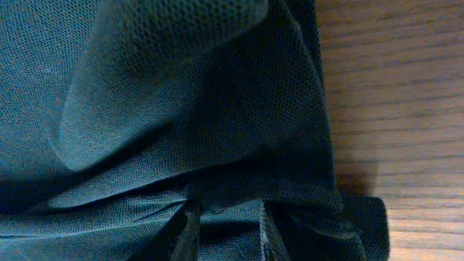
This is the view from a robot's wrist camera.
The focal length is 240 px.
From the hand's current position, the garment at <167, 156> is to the left.
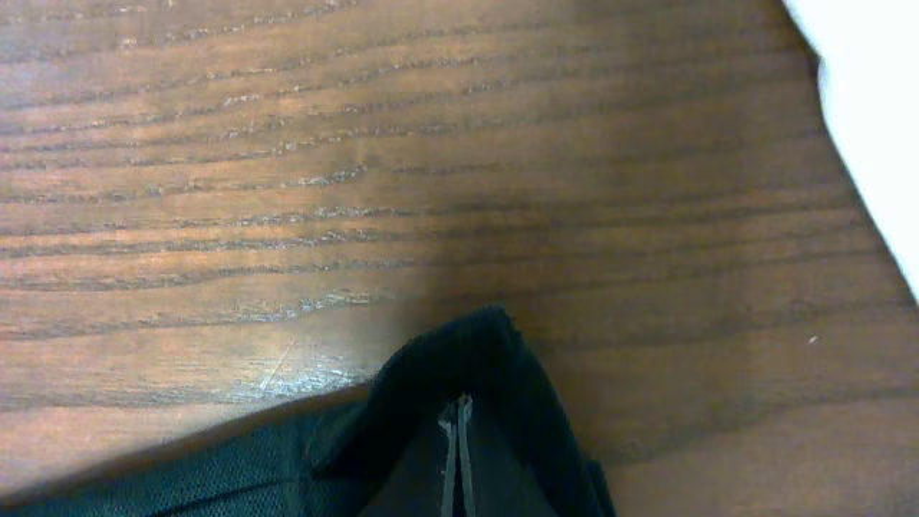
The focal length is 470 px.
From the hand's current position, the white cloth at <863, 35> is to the right.
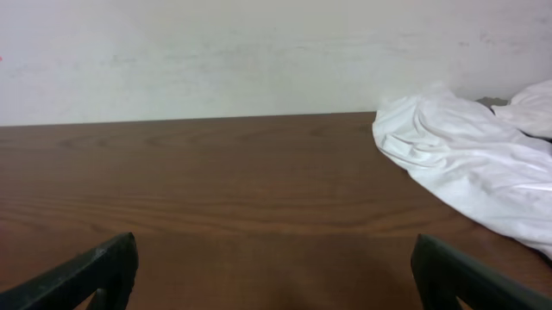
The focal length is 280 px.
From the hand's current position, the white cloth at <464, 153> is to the right.
